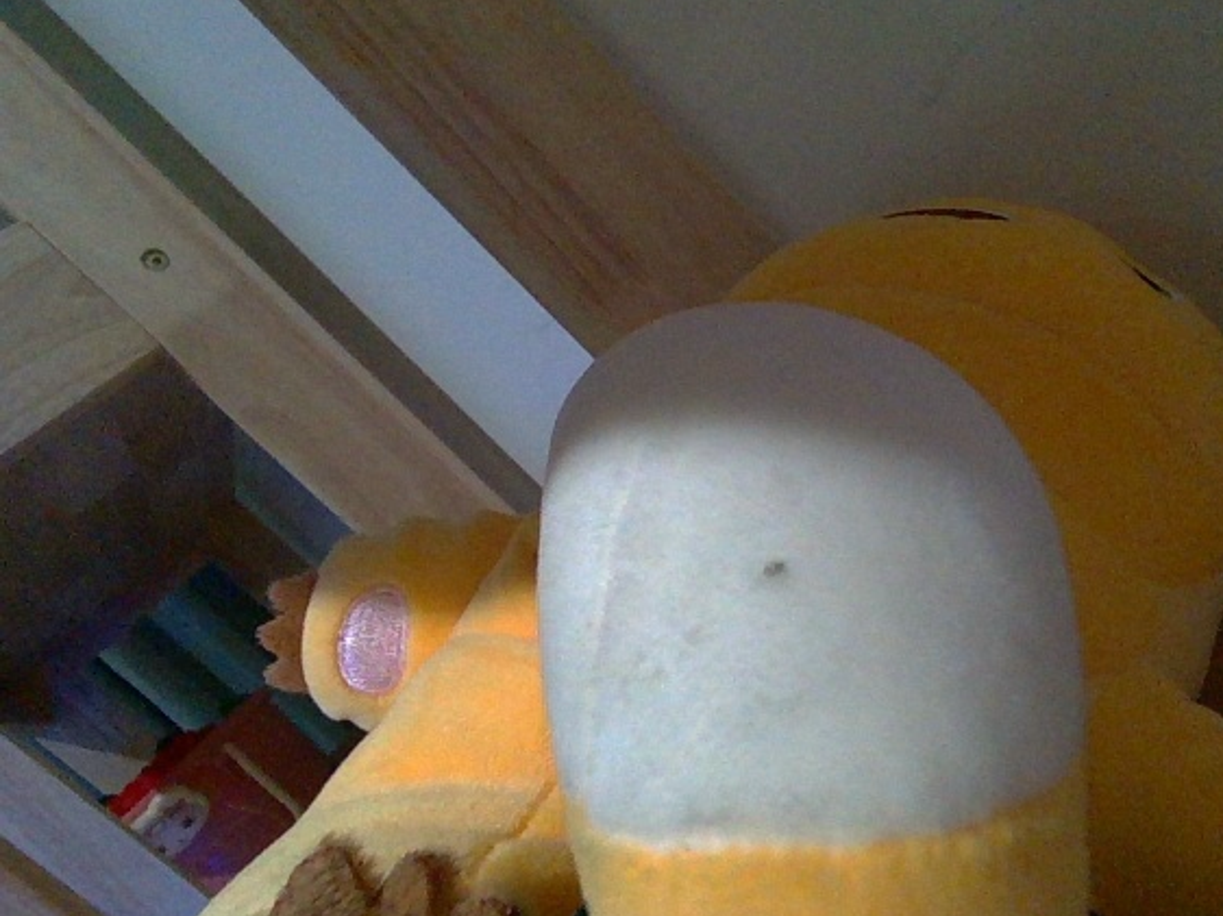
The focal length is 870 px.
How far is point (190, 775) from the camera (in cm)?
56.5
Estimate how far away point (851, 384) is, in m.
0.084
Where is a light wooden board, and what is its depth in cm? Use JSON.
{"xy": [249, 344], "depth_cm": 43.3}
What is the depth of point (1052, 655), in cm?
7.8
